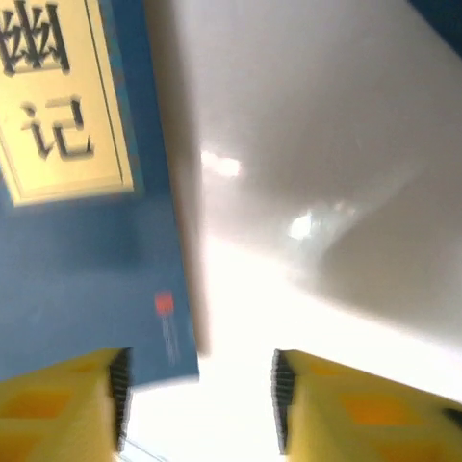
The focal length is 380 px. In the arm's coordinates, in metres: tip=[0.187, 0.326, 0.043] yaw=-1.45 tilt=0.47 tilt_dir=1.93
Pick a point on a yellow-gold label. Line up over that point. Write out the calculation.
Yellow-gold label: at (33, 58)
Going straight down, the gripper lands at: (246, 291)
Error right in the image ≈ -0.050 m
Error up in the image ≈ 0.066 m
Image right, in the arm's axes = (cos(yaw), sin(yaw)) = (cos(-1.45), sin(-1.45)) = (0.121, -0.993)
Image up, in the arm's axes = (-sin(yaw), cos(yaw)) = (0.993, 0.121)
Move = error right * image right + error up * image up = -0.050 * (0.121, -0.993) + 0.066 * (0.993, 0.121) = (0.059, 0.058) m
New position = tip + move = (0.187, 0.326) + (0.059, 0.058) = (0.246, 0.384) m
Length of the move = sqrt(0.059^2 + 0.058^2) = 0.083 m
Lined up to begin with (within 0.02 m)? 0.083 >= 0.02, so no
